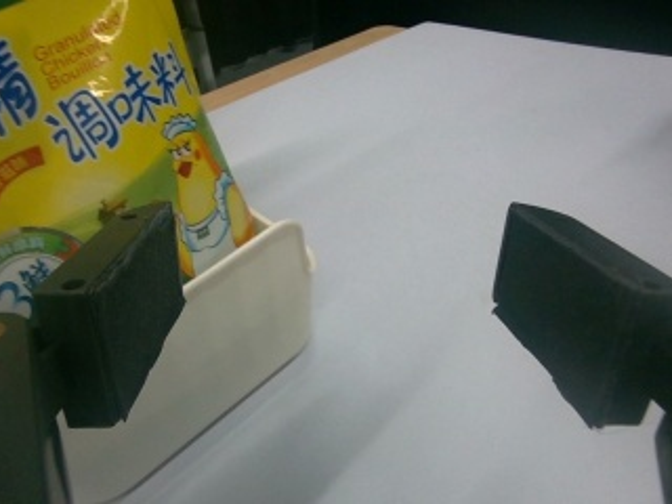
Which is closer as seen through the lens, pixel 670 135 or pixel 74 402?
pixel 74 402

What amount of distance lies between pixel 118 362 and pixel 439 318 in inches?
7.65

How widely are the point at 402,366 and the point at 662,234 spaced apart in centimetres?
19.4

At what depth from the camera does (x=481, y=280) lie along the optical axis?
266 millimetres

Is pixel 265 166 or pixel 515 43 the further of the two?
pixel 515 43

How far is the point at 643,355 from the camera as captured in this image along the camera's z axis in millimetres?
76

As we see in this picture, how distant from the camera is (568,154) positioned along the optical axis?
368 millimetres

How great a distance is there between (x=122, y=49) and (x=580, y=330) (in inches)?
6.38

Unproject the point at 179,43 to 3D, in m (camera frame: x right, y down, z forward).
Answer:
(-0.062, -0.083, 0.177)

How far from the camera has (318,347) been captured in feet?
0.765

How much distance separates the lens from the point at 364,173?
360 millimetres

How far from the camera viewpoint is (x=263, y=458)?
189 mm

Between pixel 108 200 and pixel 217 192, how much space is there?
4.9 cm

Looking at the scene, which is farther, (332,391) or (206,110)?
(206,110)

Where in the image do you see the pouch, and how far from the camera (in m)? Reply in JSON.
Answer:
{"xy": [24, 135], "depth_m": 0.136}

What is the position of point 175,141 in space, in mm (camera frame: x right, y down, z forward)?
(-63, -43, 174)

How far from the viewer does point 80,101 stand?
0.481 ft

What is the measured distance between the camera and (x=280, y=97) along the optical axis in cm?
48.5
